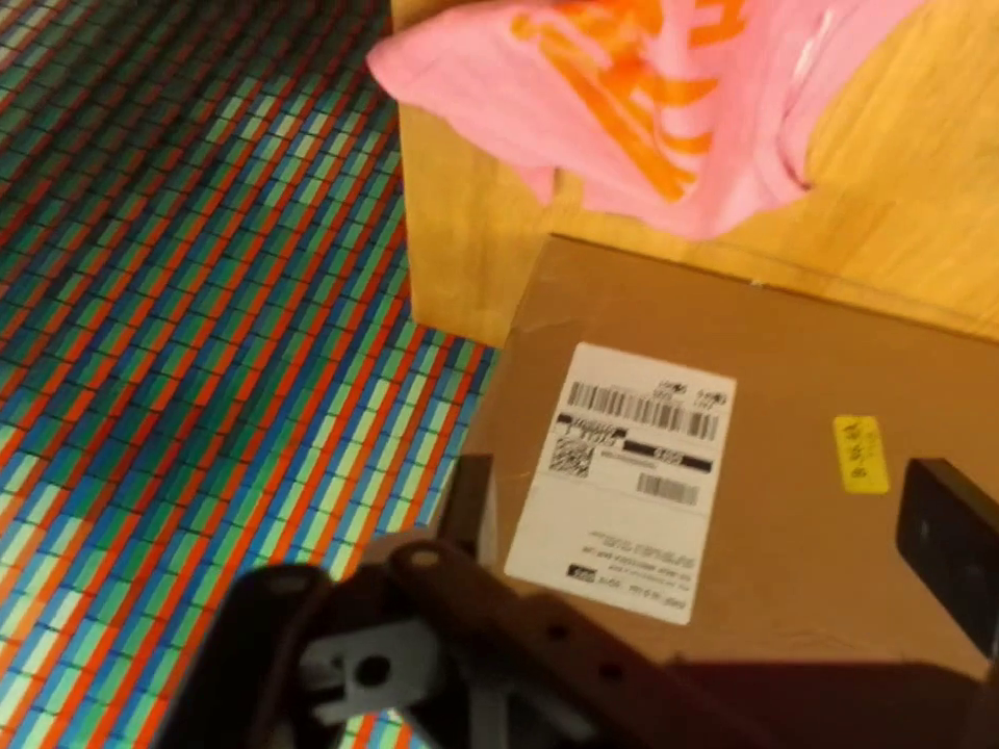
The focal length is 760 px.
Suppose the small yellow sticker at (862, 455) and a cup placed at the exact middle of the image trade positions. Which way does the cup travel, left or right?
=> Right
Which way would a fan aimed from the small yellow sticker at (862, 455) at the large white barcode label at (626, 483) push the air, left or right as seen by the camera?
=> Left
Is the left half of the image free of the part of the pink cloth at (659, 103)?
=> Yes
